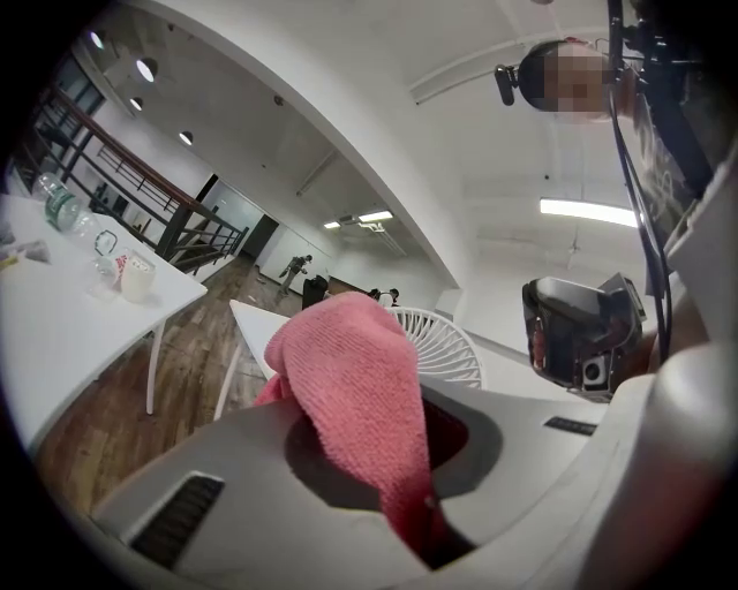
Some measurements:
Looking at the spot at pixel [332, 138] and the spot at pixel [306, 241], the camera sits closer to the spot at pixel [332, 138].
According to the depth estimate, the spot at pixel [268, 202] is 4.77 meters from the camera.
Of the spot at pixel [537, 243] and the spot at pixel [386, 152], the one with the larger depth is the spot at pixel [537, 243].
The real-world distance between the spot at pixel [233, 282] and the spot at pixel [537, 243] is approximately 5.60 meters.
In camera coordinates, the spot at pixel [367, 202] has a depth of 4.24 meters.
